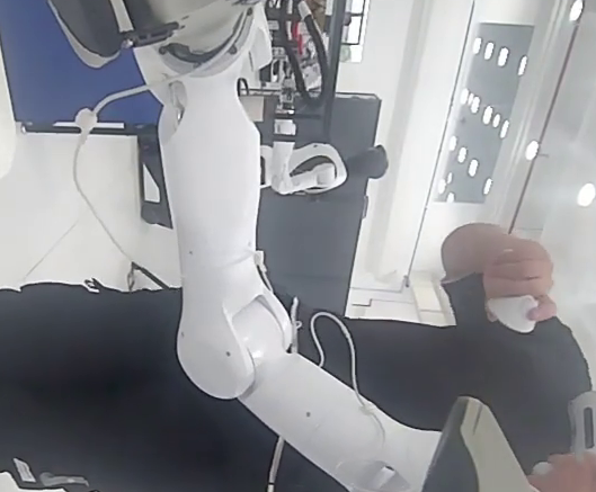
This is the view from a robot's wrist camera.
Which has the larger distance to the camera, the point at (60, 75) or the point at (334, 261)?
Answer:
point at (334, 261)
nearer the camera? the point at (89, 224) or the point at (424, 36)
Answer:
point at (89, 224)
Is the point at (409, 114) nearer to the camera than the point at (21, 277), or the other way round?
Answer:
point at (21, 277)
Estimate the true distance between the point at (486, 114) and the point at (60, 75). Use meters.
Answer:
7.25
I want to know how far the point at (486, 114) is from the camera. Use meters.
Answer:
7.41
